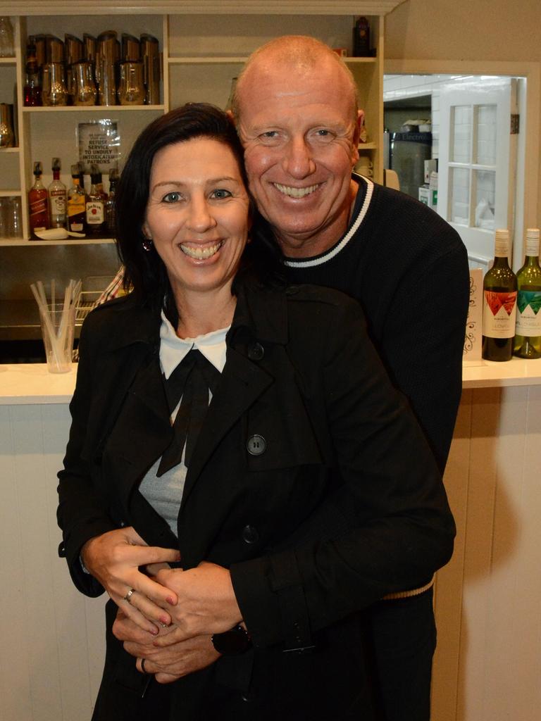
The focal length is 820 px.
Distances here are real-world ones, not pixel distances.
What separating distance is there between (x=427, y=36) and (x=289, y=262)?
3.70m

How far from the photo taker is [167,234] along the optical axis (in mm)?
1193

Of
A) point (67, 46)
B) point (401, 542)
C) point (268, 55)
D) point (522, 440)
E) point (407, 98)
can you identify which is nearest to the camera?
point (401, 542)

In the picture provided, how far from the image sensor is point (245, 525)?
3.84ft

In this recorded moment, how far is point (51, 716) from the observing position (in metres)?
2.05

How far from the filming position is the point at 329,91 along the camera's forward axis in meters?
1.32

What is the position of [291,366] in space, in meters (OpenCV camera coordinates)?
(0.03, 0.01, 1.14)

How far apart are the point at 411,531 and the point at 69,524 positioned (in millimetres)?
544

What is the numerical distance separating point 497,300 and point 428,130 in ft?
16.9

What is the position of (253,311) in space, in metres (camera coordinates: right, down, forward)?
(-0.02, -0.07, 1.18)

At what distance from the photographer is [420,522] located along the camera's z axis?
108 centimetres

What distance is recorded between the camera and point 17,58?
13.4 ft

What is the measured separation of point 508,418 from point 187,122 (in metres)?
1.21

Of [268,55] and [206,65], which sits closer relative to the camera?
[268,55]

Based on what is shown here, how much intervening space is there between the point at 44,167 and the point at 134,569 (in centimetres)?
381

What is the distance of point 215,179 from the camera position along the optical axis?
1196mm

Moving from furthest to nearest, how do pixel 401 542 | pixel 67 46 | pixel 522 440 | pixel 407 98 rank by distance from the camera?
pixel 407 98 → pixel 67 46 → pixel 522 440 → pixel 401 542

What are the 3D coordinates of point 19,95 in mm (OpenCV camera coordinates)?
(-1251, -1321, 4090)

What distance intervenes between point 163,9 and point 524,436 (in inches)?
117

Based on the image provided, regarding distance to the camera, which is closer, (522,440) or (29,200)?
(522,440)

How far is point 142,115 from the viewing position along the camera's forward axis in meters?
4.50

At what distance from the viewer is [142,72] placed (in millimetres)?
4160
